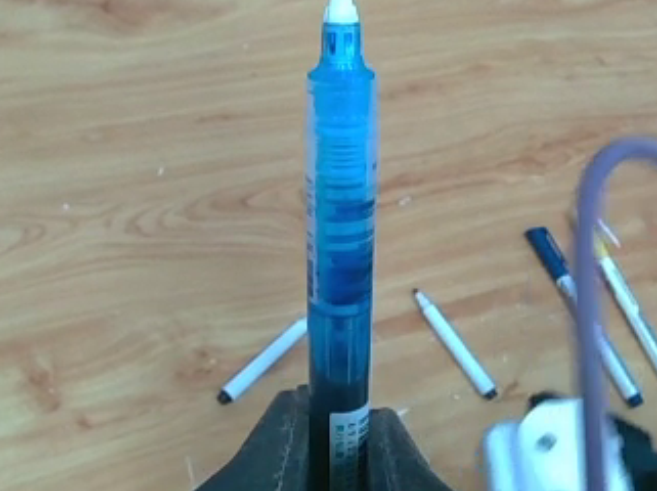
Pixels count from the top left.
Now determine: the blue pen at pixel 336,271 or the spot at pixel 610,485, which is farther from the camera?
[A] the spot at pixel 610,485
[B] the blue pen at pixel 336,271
[A] the spot at pixel 610,485
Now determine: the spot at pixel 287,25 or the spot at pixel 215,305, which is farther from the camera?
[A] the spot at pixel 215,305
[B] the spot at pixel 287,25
[B] the spot at pixel 287,25
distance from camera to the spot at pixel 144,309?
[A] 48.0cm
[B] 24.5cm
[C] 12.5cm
[A] 48.0cm
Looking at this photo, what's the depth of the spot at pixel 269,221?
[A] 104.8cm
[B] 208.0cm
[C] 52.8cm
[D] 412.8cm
[C] 52.8cm
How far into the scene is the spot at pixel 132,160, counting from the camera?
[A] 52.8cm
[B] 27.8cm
[A] 52.8cm
